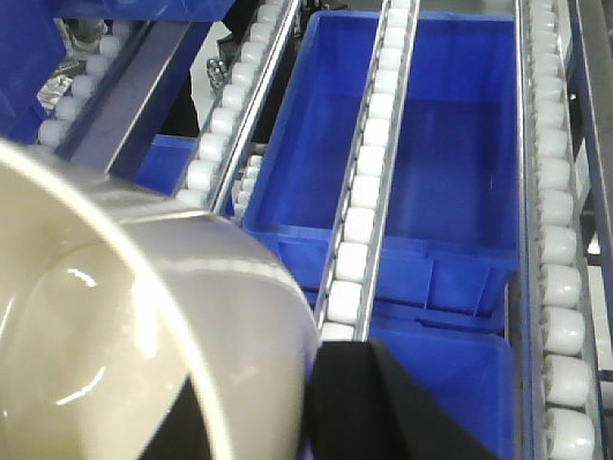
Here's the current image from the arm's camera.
Operator: Which is at less depth: the white bin at (69, 350) or point (557, 139)? Return JSON.
Robot: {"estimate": "white bin at (69, 350)"}
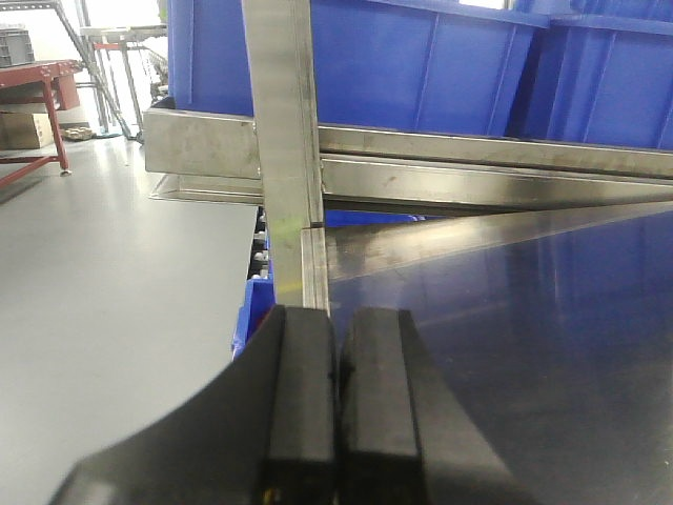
Operator: Which is at less depth: point (454, 436) or the upright steel post at (285, 157)? Return JSON.
Robot: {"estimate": "point (454, 436)"}
